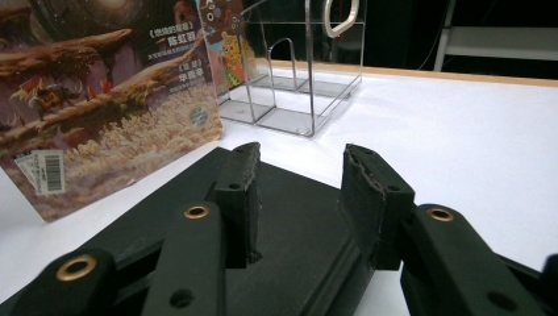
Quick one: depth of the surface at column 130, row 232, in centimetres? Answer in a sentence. In camera coordinates, the surface at column 130, row 232 has a depth of 18.1 cm.
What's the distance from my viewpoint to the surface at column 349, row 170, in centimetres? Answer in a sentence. The distance between the lens and the surface at column 349, row 170 is 9.7 cm.
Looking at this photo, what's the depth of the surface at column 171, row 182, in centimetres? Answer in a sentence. The distance from the camera to the surface at column 171, row 182 is 21.7 cm.
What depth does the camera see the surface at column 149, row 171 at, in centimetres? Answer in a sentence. The surface at column 149, row 171 has a depth from the camera of 29.3 cm.
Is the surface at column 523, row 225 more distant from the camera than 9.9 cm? yes
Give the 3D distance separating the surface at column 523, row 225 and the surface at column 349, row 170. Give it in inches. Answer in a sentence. The distance from the surface at column 523, row 225 to the surface at column 349, row 170 is 6.9 in.
